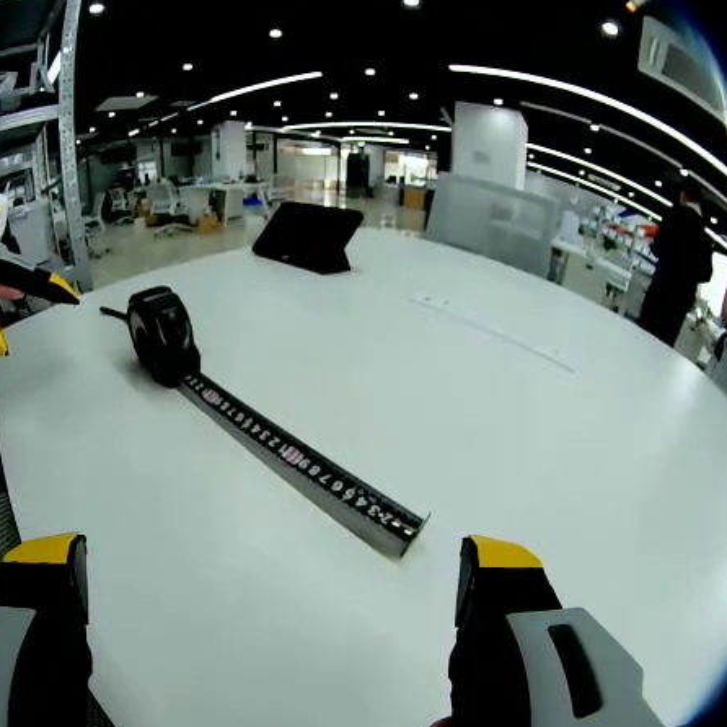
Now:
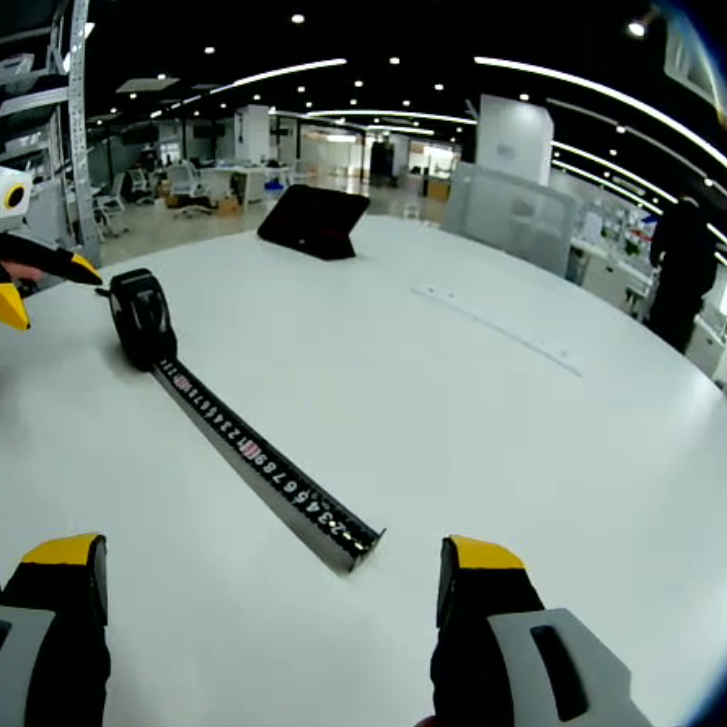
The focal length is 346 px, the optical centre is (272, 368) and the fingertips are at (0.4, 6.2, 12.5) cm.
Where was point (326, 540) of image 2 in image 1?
[378, 529]
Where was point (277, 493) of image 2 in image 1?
[326, 492]
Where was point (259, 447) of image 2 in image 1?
[301, 452]
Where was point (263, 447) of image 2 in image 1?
[305, 452]
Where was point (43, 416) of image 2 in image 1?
[60, 433]
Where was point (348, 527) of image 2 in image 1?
[395, 516]
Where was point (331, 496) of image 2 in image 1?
[376, 490]
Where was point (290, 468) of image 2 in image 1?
[335, 469]
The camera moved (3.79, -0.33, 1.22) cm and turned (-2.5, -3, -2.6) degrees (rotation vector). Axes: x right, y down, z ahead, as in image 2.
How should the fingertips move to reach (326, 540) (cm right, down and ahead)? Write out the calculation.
Match in image 1: (378, 529)
Lens distortion: too large to triangulate
Depth by eye: about 17.2 cm
Right of the camera: about 3.0 cm
Down from the camera: about 9.4 cm
From the fingertips = (right, down, depth) - fingertips = (3.0, 9.4, 17.2) - (0.4, 6.2, 12.5) = (2.6, 3.2, 4.7) cm
Is that point where the fingertips would close? no
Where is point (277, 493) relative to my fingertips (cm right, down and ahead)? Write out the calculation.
Match in image 1: (326, 492)
Lens distortion: small
Without the rotation = (326, 492) rotated by (2.5, 3, 2.6) degrees = (338, 479)
Disparity in x = 338 - 277 = 61 px
Pixels from centre = 338 - 272 = 66 px
Depth = (focal length * move right - pixels from centre * move ahead) / disparity = (346 * 3.79 - 66 * 1.22) / 61 = (1311.34 - 80.52) / 61 = 1230.82 / 61 = 20.2 cm
Right of the camera: about 0.3 cm
Down from the camera: about 7.6 cm
From the fingertips = (right, down, depth) - fingertips = (0.3, 7.6, 20.2) - (0.4, 6.2, 12.5) = (-0.1, 1.4, 7.7) cm
Is that point where the fingertips would close? no
